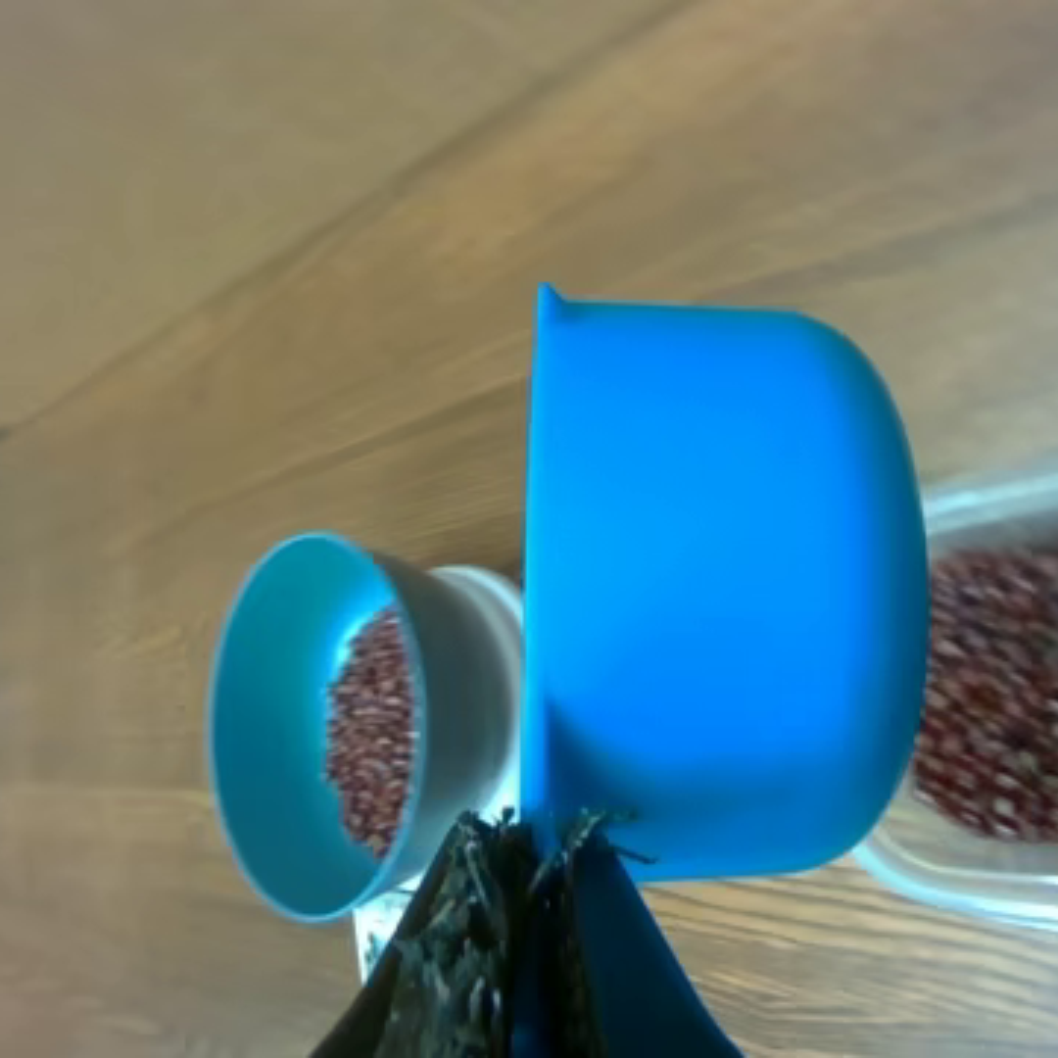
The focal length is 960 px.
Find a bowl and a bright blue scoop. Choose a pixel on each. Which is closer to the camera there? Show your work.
Bowl: pixel (321, 583), depth ~ 47.2 cm
Bright blue scoop: pixel (727, 545), depth ~ 10.5 cm
Comparison: 10.5 < 47.2
Closer to the camera: bright blue scoop
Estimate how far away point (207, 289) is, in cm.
74.0
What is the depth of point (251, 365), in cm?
69.9
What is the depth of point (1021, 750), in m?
0.28
